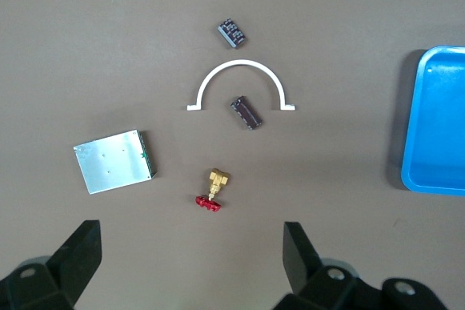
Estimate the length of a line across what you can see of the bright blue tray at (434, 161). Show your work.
Real span ≈ 25.8 cm
Edges: (433, 48), (433, 192)
Span in the image = 192 - 48 = 144 px
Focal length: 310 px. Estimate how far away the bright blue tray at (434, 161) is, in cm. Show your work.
Distance from the camera = focal length * real span / span in the image = 310 * 25.8 / 144 = 55.5 cm
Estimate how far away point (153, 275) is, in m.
0.654
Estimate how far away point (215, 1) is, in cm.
56.9
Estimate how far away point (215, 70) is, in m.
0.569
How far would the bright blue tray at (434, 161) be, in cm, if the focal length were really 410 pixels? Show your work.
Distance from the camera = focal length * real span / span in the image = 410 * 25.8 / 144 = 73.5 cm
